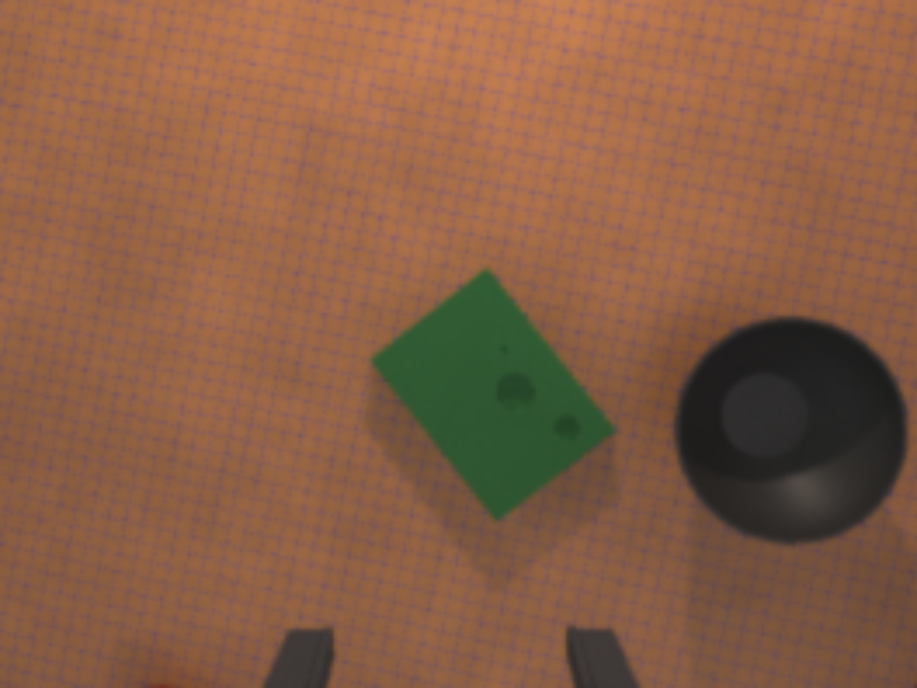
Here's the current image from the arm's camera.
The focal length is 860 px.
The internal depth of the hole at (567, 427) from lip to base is 4 millimetres.
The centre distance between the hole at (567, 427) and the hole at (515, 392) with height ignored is 32 millimetres.
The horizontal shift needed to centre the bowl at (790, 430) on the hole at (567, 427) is 101 millimetres.
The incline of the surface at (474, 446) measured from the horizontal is 0°.
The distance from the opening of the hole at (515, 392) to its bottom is 6 millimetres.
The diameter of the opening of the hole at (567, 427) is 13 millimetres.
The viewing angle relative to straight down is 6°.
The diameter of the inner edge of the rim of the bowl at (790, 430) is 102 millimetres.
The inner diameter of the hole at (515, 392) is 19 millimetres.
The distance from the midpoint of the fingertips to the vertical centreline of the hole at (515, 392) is 18 millimetres.
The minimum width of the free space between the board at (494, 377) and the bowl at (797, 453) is 32 millimetres.
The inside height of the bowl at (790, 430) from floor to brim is 39 millimetres.
